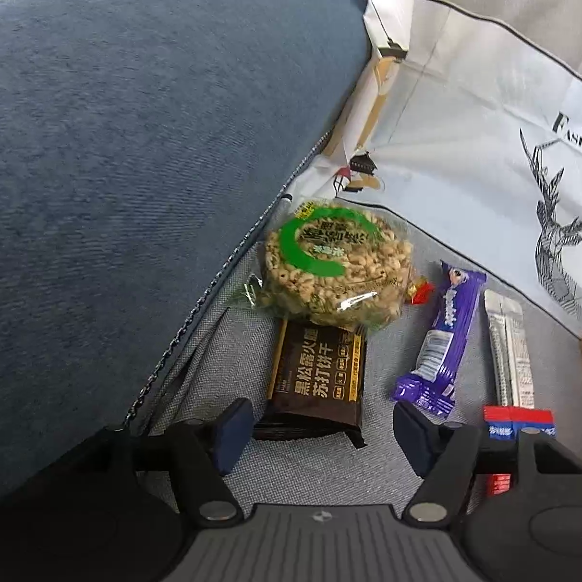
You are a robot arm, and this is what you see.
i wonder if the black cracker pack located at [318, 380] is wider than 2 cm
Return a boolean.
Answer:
True
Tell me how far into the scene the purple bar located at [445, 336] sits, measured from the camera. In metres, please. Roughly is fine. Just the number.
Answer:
0.20
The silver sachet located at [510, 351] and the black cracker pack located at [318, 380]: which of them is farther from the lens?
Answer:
silver sachet
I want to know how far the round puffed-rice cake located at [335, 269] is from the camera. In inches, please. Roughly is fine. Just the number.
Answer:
7
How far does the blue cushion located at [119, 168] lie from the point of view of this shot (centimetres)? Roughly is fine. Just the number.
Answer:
7
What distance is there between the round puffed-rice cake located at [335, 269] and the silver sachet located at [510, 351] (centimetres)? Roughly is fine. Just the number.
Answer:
15
